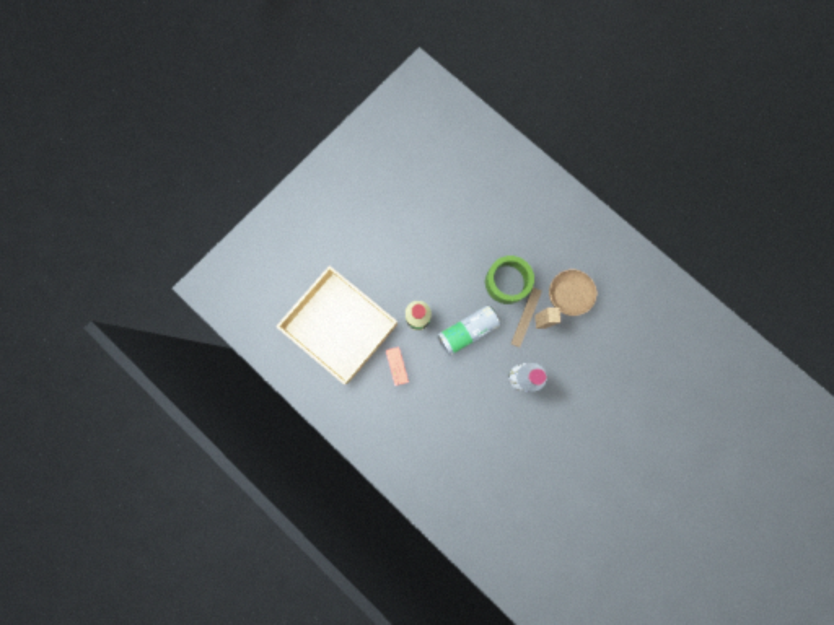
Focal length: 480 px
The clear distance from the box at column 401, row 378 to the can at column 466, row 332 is 3 inches.
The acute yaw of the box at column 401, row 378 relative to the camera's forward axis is 17°.
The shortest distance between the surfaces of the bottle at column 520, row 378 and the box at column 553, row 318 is 3 inches.
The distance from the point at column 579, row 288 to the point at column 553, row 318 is 6 inches.
